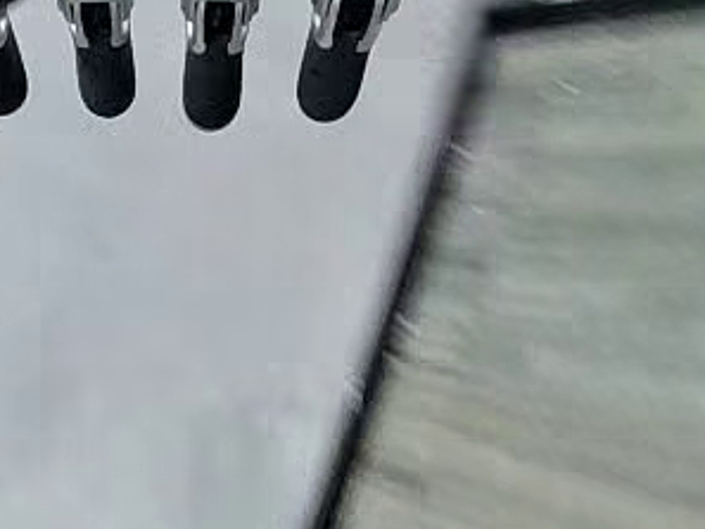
Would pixel 452,193 be farther from the viewpoint than pixel 335,328? Return JSON. -> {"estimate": true}
Work out how far pixel 286,375 is from the camera's viewpoint. (Unit: mm) Return JSON. -> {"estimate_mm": 669}
Which is nearest the camera out of pixel 549,243 and pixel 290,150? Return JSON. -> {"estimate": "pixel 290,150"}
